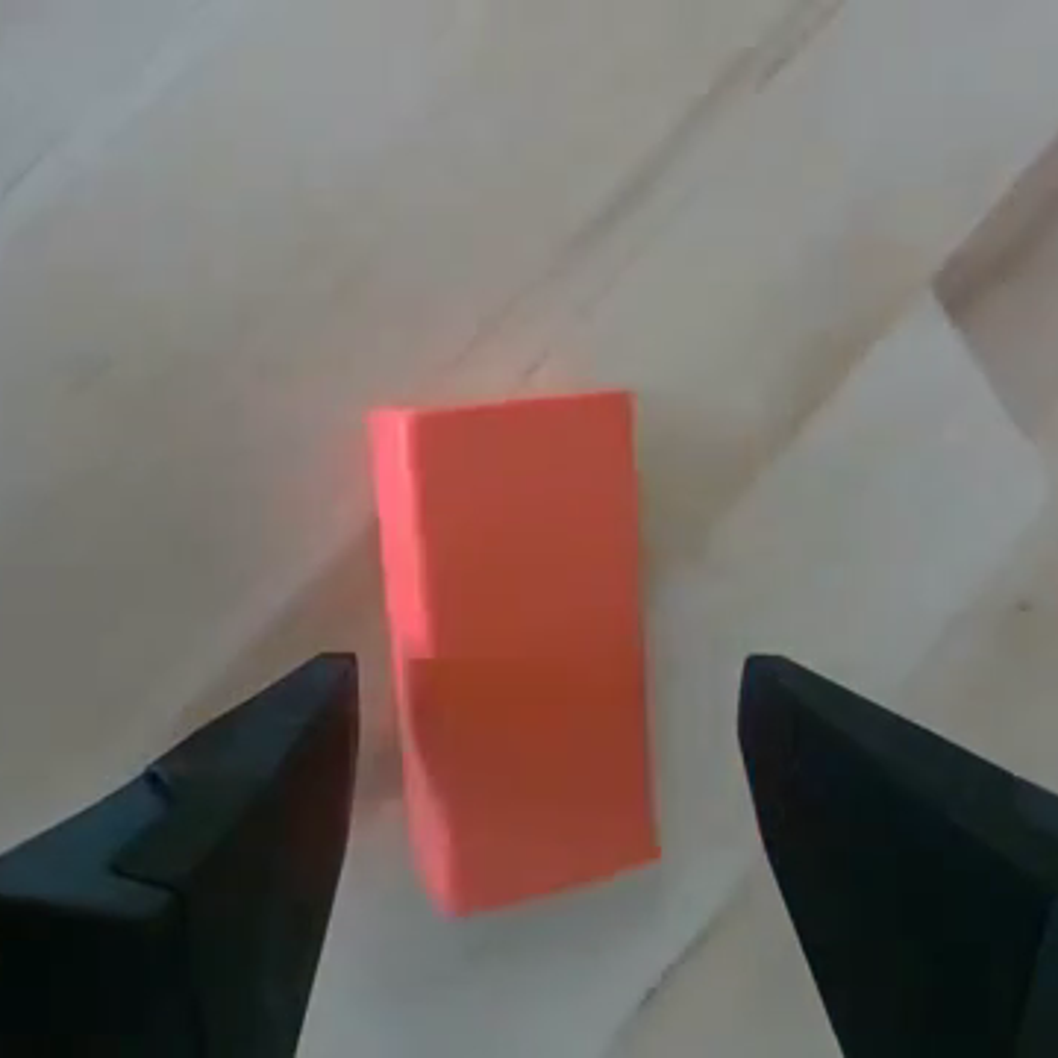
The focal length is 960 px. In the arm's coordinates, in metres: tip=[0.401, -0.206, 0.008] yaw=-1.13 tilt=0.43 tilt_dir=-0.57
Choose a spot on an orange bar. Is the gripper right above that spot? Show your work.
Orange bar: pixel (512, 648)
Spot straight below the gripper: (546, 692)
Error right in the picture ~ -0.005 m
Error up in the picture ~ 0.006 m
Picture right, in the arm's axes = (cos(yaw), sin(yaw)) = (cos(-1.13), sin(-1.13)) = (0.427, -0.904)
Picture up, in the arm's axes = (-sin(yaw), cos(yaw)) = (0.904, 0.427)
Move = error right * picture right + error up * picture up = -0.005 * (0.427, -0.904) + 0.006 * (0.904, 0.427) = (0.003, 0.007) m
Target = tip + move = (0.401, -0.206) + (0.003, 0.007) = (0.404, -0.199) m
Length of the move = sqrt(0.003**2 + 0.007**2) = 0.008 m
Lined up (within 0.02 m)? 0.008 < 0.02, so yes
